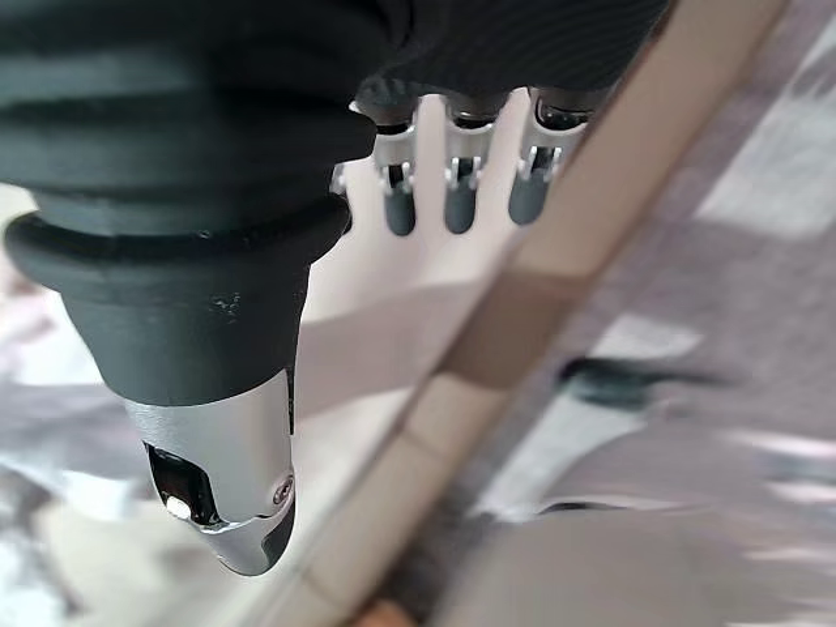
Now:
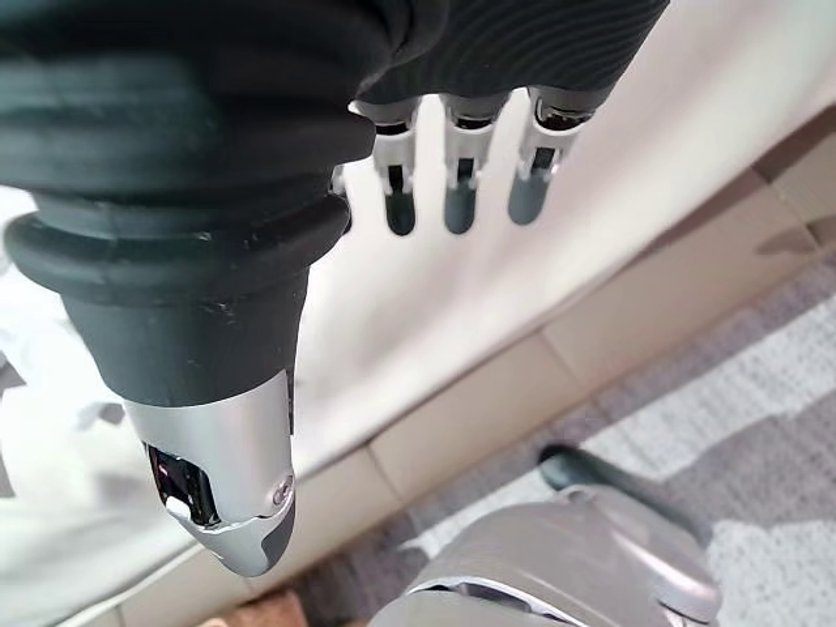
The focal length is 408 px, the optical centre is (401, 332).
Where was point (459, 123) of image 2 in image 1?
on the gripper
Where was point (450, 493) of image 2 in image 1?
[491, 449]
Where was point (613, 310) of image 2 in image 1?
[571, 213]
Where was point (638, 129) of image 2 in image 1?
hidden
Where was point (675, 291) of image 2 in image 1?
[619, 174]
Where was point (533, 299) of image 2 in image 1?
[496, 230]
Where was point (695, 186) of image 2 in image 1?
hidden
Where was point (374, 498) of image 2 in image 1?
[425, 475]
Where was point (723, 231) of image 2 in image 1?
[639, 103]
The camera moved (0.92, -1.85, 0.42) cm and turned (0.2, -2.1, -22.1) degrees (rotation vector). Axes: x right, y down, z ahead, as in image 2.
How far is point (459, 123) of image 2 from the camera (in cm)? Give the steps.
In image 1: it moves with the camera, so can't triangulate
Depth ≈ 14.0 cm
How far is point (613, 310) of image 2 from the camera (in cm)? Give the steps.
In image 1: (571, 213)
Lens distortion: small
Without the rotation = (571, 213) rotated by (-0.2, 2.1, 22.1) degrees = (621, 289)
Shift in y = 289 - 310 = -21 px
Pixels from centre = 289 - 332 = -43 px
Depth = (focal length × move down - pixels from centre × move ahead) / shift = (408 × (-1.85) - (-43) × 0.42) / (-21) = (-754.8 - (-18.06)) / (-21) = -736.74 / (-21) = 35.1 cm
